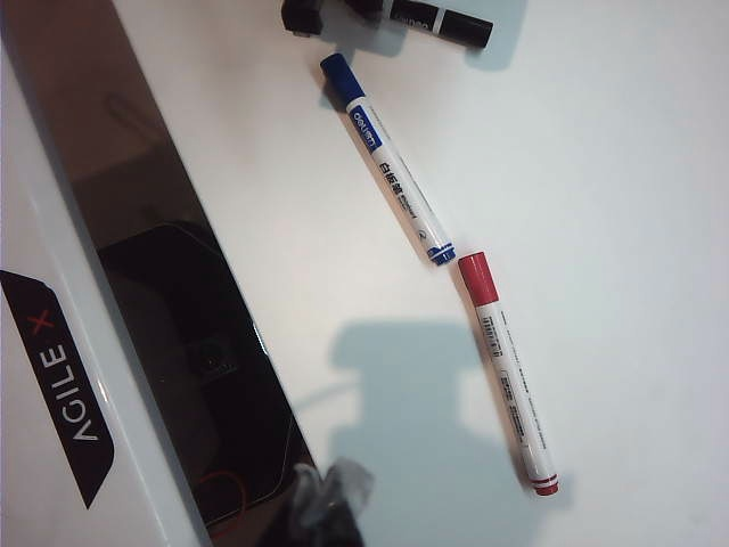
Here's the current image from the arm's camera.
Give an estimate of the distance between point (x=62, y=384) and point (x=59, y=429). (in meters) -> 0.026 m.
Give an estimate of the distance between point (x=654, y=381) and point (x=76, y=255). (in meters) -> 0.364 m.
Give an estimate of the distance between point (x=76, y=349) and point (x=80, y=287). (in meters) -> 0.037 m.
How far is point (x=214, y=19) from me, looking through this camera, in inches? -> 13.1 in.
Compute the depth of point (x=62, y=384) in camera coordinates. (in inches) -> 12.0 in.
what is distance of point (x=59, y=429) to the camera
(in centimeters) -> 30.3 cm.
